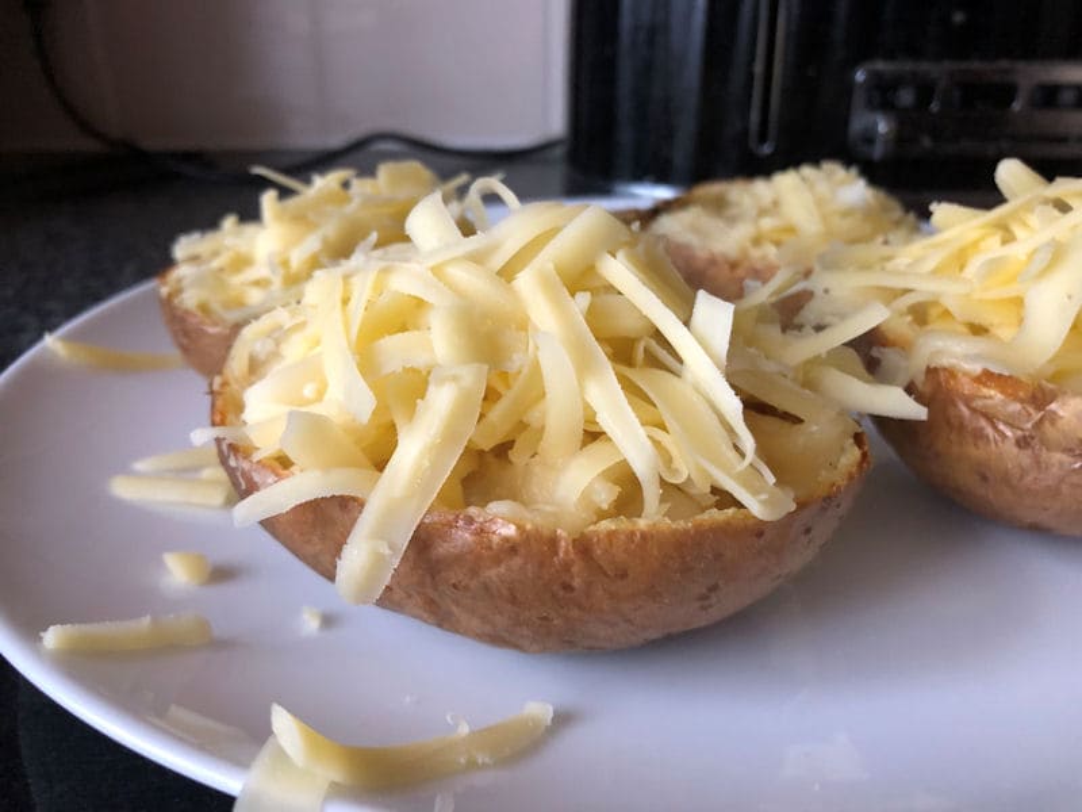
1. Am I right that the baked potato half at (537,435) is wider than 4 in?
No.
2. What size is the baked potato half at (537,435) along its longest edge?
Estimated 4.1 in.
3. What distance separates the crisp potato skin at (564,567) from the baked potato half at (537,435)?
Around 0.9 in.
